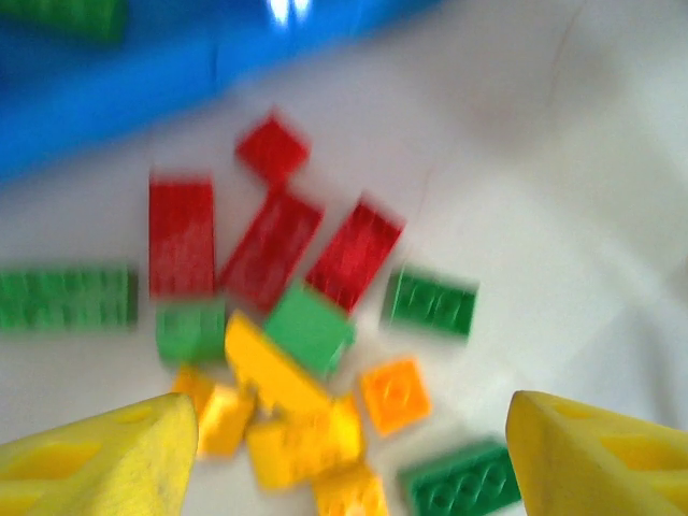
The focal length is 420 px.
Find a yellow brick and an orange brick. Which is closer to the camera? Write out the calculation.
Yellow brick: at (263, 368), depth ≈ 20.2 cm
Orange brick: at (398, 402), depth ≈ 22.5 cm
Compare the depths: 20.2 < 22.5
Closer to the camera: yellow brick
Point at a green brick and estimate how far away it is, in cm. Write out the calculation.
Pixel: (304, 325)
Edge pixels: (277, 305), (342, 353)
Size in the image = sqrt((342 - 277)^2 + (353 - 305)^2) = 81 px
Physical size ≈ 4.0 cm
Depth = focal length * physical size / size in the image = 420 * 4.0 / 81 = 20.7 cm
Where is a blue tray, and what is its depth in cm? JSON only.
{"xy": [72, 94], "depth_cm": 17.9}
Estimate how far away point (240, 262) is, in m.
0.218
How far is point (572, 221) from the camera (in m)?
0.289
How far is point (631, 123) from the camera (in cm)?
31.4
